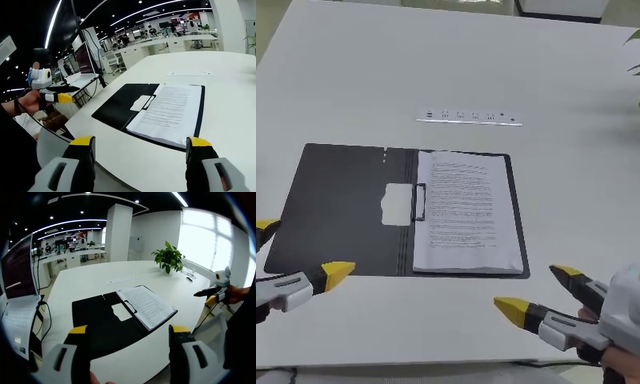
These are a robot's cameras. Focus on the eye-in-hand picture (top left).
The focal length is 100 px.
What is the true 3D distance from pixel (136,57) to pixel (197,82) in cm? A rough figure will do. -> 250
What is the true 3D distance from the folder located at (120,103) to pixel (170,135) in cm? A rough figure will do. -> 30
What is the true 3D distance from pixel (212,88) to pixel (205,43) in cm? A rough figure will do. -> 484
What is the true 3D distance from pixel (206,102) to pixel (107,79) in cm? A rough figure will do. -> 324
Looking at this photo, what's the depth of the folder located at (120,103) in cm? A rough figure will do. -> 50
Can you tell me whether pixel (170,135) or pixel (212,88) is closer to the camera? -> pixel (170,135)
